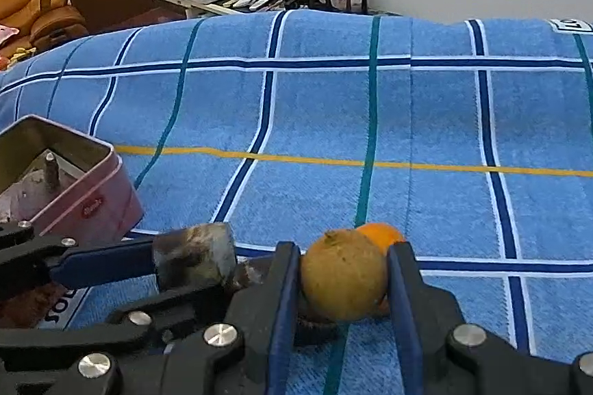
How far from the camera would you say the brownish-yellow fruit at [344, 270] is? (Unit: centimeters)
Around 10.4 cm

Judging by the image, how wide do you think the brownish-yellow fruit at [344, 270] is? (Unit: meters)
Around 0.023 m

